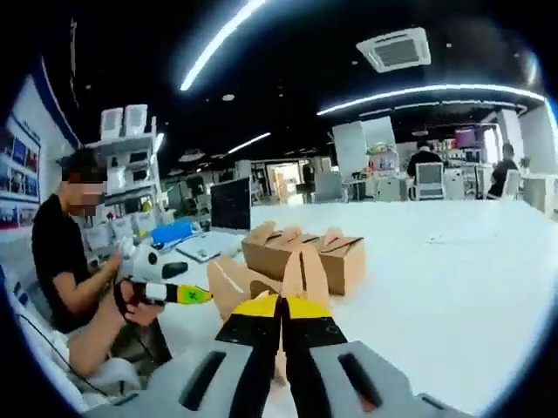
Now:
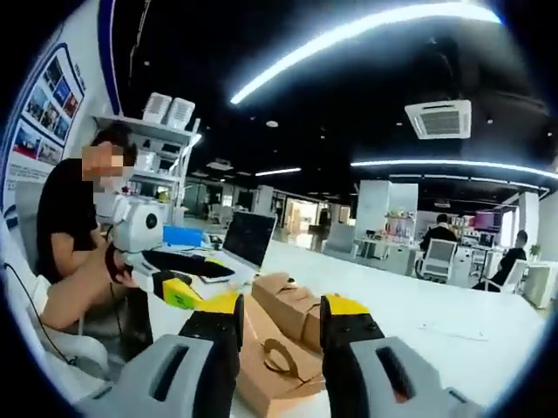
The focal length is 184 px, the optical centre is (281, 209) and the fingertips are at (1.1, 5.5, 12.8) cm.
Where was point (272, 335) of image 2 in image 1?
[255, 278]
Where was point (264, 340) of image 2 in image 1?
[249, 286]
